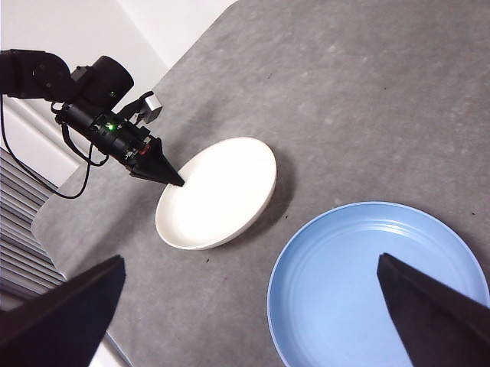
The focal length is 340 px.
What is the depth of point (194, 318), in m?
0.418
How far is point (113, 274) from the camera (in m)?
0.114
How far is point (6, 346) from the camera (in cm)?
7.1
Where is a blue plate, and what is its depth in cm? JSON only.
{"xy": [327, 313], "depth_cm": 35.0}
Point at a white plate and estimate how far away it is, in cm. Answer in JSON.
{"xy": [225, 194], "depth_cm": 50.0}
